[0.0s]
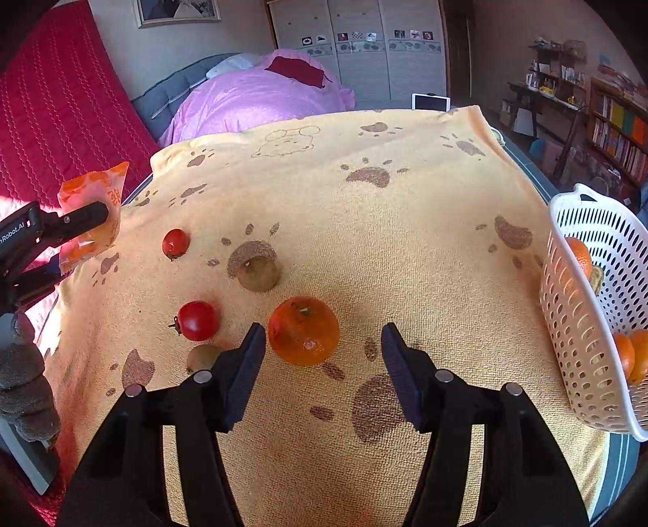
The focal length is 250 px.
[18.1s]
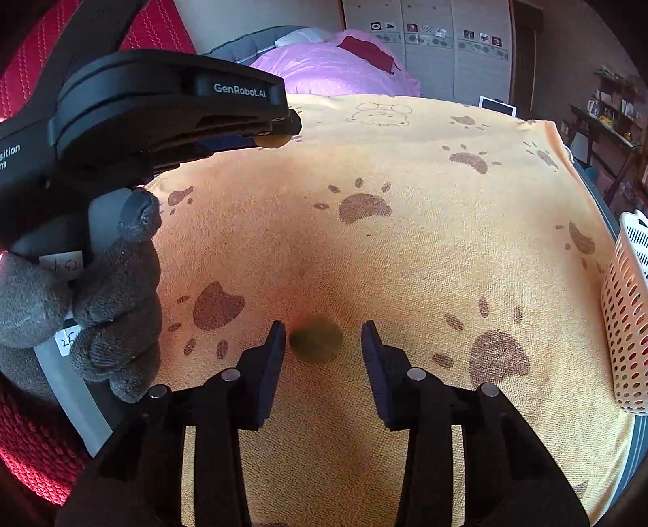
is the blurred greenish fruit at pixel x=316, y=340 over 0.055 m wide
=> no
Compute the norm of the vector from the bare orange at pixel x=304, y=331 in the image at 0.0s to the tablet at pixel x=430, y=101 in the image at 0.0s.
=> Just about 1.441 m.
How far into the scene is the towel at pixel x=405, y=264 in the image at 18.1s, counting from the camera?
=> Close to 0.166 m.
